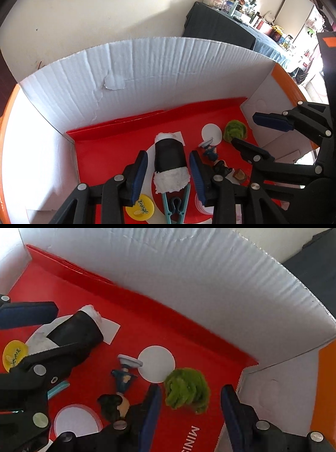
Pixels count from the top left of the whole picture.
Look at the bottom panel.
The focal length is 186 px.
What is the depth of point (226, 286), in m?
0.10
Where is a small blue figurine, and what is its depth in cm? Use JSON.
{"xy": [124, 375], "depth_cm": 12.5}
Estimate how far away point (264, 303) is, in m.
0.10
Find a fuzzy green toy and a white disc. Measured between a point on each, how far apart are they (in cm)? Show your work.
Fuzzy green toy: pixel (187, 390), depth ≈ 13.0 cm
White disc: pixel (157, 364), depth ≈ 15.2 cm
Difference across the image ≈ 3.0 cm
Depth difference = 15.2 − 13.0 = 2.2 cm
Straight-line distance = √(difference across the image² + depth difference²) = √(3.0² + 2.2²) = 3.7 cm
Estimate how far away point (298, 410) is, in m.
0.10
